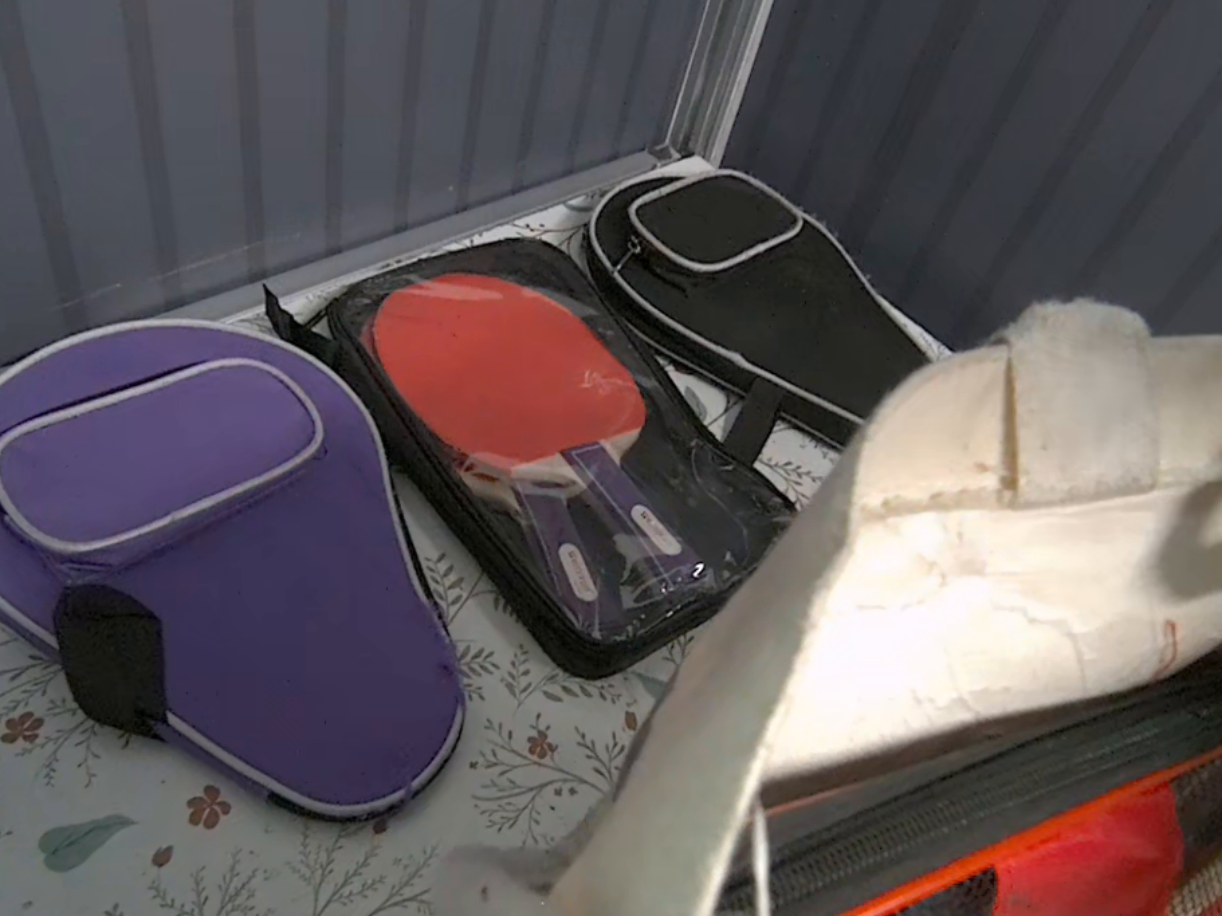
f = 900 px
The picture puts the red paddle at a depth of 20.2 in.
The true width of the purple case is 7.3 in.
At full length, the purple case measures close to 11.0 in.
